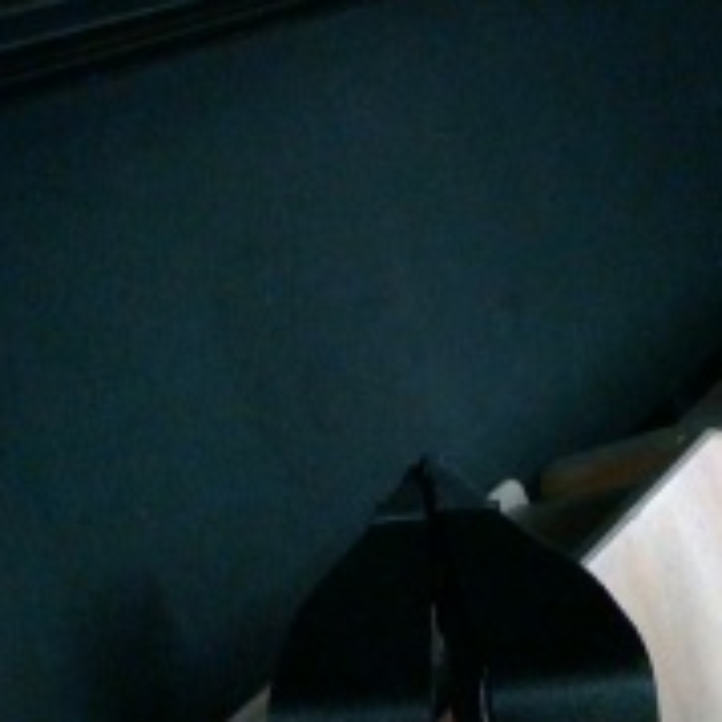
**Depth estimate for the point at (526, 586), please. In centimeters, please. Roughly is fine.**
Roughly 9 cm from the viewpoint.

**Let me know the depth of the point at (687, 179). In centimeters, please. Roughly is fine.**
Depth: 32 cm.

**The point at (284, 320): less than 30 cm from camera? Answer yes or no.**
yes

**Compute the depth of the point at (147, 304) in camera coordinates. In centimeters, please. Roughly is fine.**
Around 21 cm.

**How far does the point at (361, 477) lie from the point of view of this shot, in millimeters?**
It's 229 mm away.

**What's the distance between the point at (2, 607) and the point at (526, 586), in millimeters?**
It comes to 163 mm.

